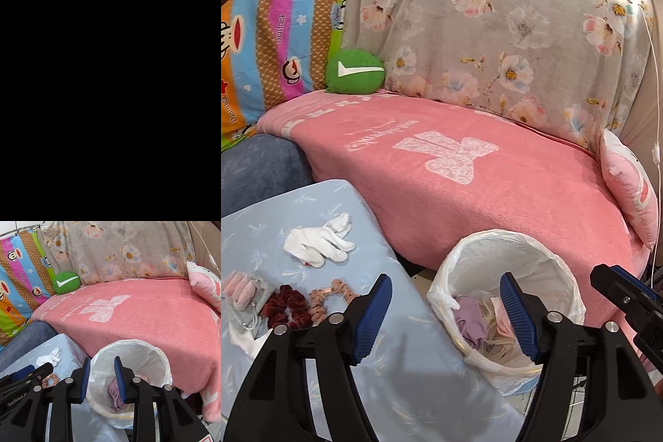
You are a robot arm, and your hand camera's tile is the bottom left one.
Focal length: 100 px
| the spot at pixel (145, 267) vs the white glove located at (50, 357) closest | The white glove located at (50, 357) |
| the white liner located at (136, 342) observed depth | 336 mm |
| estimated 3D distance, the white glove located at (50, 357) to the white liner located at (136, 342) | 340 mm |
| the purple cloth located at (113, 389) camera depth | 388 mm |
